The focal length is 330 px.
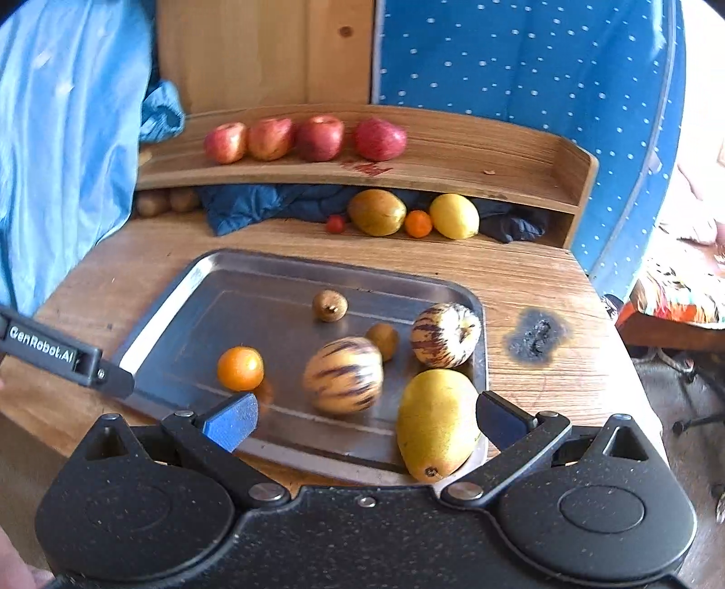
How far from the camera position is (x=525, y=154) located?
0.427 metres

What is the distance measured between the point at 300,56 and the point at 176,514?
52.4 cm

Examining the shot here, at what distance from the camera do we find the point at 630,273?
1.497 ft

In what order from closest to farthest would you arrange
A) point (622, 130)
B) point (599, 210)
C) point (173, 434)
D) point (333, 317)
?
point (173, 434)
point (333, 317)
point (622, 130)
point (599, 210)

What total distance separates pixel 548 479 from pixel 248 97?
564mm

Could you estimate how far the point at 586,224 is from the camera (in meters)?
0.471

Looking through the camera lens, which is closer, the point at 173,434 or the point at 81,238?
the point at 173,434

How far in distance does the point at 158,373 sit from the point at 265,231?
23.1 centimetres

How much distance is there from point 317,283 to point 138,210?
35.3cm

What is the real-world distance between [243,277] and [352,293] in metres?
0.119

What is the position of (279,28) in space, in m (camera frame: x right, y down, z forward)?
(-0.124, -0.404, 0.345)

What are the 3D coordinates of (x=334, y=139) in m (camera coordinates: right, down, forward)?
(-0.041, -0.218, 0.388)

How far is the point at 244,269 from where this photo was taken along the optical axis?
34.7 cm

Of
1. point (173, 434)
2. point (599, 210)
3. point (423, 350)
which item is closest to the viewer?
point (173, 434)

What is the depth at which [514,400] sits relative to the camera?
243 mm

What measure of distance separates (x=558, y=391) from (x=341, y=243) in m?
0.283

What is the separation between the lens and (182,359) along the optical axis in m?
0.262

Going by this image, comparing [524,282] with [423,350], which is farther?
[524,282]

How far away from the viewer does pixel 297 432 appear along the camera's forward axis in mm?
223

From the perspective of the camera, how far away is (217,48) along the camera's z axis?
1.190ft

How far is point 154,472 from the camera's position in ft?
0.171

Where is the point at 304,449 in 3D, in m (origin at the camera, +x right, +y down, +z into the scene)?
(-0.042, 0.092, 0.212)

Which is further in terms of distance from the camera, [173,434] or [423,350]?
[423,350]
